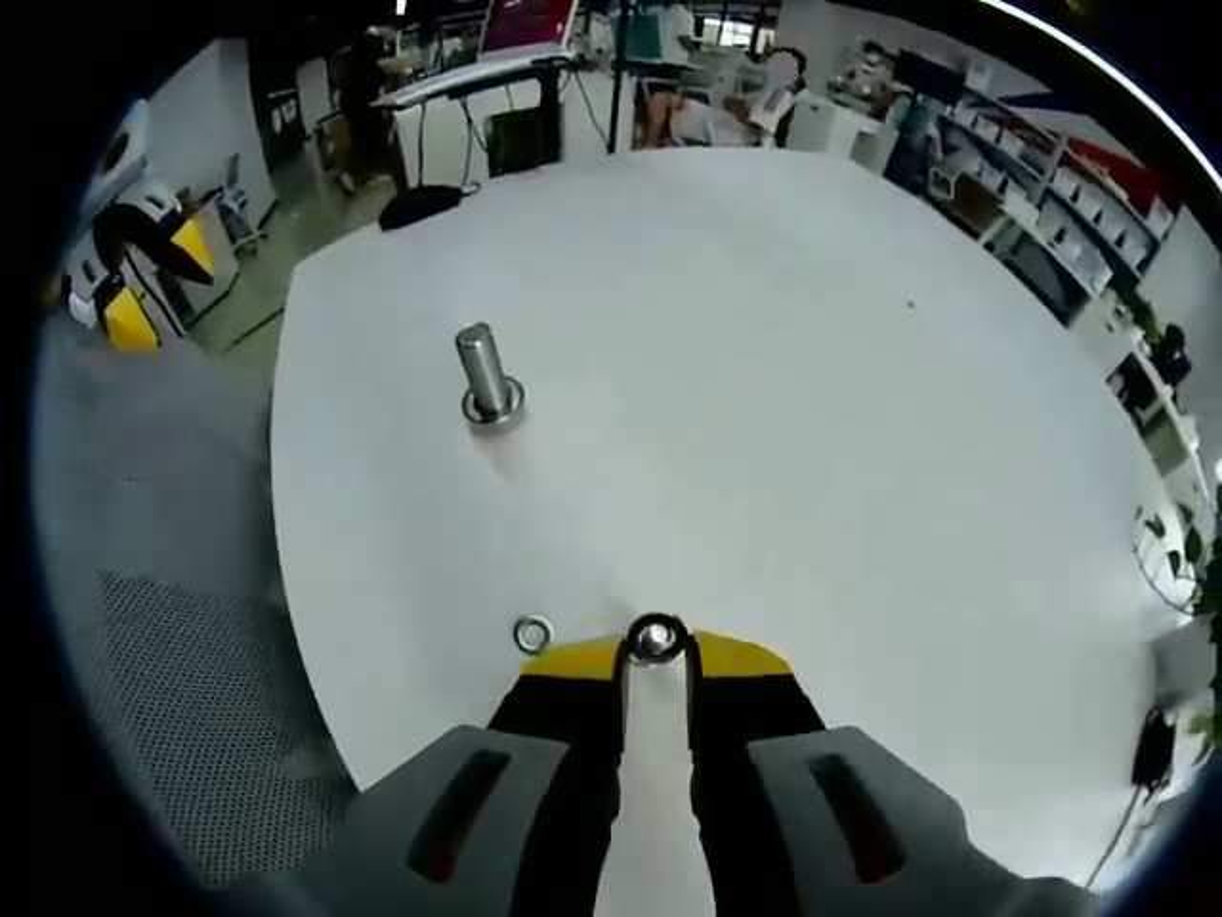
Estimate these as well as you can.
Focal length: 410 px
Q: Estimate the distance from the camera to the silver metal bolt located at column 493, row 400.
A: 21.1 centimetres
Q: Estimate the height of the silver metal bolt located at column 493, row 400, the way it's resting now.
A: 6.9 centimetres
